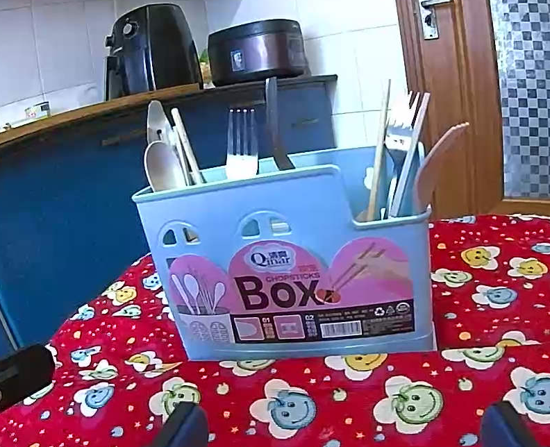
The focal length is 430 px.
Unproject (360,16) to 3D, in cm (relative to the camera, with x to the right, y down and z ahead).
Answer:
(26.4, -73.4, 134.5)

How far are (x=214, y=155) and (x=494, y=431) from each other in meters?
0.981

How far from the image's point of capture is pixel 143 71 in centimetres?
105.2

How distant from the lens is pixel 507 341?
254mm

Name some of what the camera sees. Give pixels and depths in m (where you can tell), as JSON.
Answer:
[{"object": "light blue utensil box", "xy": [292, 270], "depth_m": 0.256}, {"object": "red smiley-print tablecloth", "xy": [410, 437], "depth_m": 0.193}, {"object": "knife", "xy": [275, 125]}]

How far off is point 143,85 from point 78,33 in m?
0.412

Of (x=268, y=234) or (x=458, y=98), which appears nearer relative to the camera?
(x=268, y=234)

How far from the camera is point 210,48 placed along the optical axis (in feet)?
4.431

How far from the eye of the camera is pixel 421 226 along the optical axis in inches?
9.41

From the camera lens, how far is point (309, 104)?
4.526 ft

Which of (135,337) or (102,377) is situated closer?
(102,377)

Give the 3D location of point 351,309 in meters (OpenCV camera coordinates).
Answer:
(0.047, 0.054, 0.260)

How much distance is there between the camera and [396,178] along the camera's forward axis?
27.8 centimetres

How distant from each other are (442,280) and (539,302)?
0.314 ft

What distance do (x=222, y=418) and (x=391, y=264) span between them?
139mm

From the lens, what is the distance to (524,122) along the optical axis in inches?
45.52

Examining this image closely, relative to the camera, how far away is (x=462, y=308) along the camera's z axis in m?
0.316

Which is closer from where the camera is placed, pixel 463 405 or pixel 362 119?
pixel 463 405
